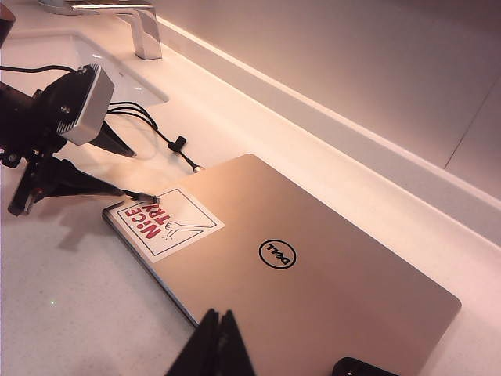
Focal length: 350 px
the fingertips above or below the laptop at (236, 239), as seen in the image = below
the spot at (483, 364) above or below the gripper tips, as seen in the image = below
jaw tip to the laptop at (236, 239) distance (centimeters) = 29.3
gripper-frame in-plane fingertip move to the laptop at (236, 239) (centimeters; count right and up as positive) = (-1.7, -17.0)
